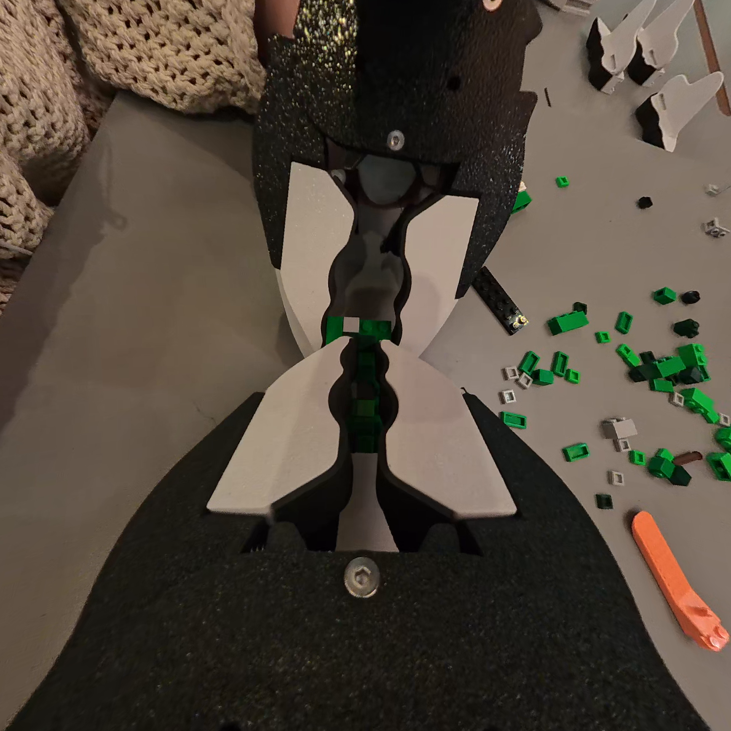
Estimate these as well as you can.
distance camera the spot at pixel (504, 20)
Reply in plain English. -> About 3.6 inches.
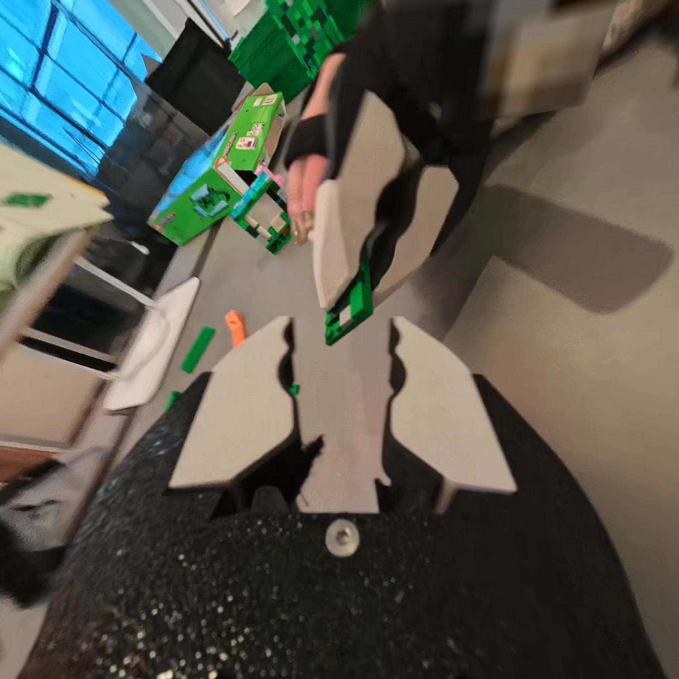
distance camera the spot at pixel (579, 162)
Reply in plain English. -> About 7.0 inches.
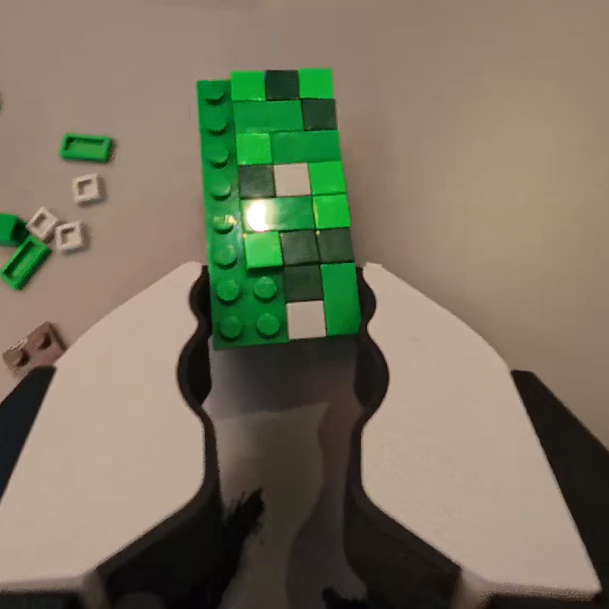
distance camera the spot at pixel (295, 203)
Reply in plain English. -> About 4.8 inches.
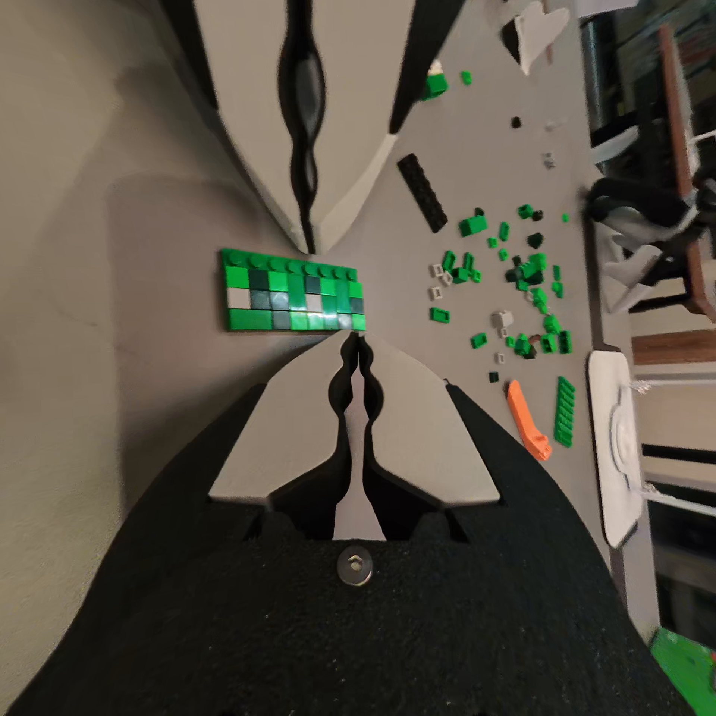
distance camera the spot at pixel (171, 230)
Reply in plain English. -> About 4.3 inches.
